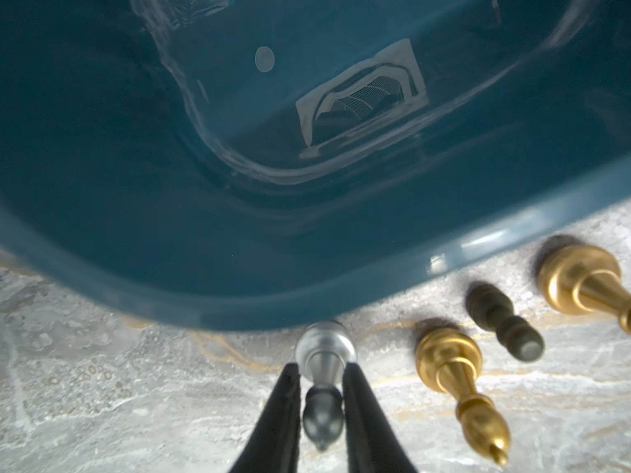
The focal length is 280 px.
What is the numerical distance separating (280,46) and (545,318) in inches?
5.39

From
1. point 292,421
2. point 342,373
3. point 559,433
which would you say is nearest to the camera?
point 292,421

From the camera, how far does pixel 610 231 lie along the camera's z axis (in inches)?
3.83

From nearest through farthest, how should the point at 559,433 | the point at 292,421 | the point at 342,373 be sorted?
1. the point at 292,421
2. the point at 342,373
3. the point at 559,433

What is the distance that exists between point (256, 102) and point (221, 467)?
0.518 ft

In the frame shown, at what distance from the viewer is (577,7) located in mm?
77

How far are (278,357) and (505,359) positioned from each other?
9.5cm

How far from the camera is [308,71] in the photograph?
0.289ft

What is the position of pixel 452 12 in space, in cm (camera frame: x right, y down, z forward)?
(4.3, -6.5, 8.1)

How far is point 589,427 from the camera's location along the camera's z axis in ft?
0.391

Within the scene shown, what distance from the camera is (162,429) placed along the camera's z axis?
13.7cm

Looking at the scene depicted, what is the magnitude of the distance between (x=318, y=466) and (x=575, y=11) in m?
0.192

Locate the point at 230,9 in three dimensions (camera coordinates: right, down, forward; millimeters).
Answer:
(-27, -67, 85)

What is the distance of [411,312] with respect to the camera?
0.111m

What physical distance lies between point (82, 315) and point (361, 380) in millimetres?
121

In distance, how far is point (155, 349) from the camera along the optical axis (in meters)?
0.125

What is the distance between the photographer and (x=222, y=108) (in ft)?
0.305

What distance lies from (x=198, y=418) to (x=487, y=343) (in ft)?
0.434

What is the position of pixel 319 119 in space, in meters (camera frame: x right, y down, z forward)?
(0.002, -0.037, 0.092)

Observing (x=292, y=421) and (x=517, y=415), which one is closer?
(x=292, y=421)

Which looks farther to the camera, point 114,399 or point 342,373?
point 114,399

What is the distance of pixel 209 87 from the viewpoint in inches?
3.60

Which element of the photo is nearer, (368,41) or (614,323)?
(368,41)
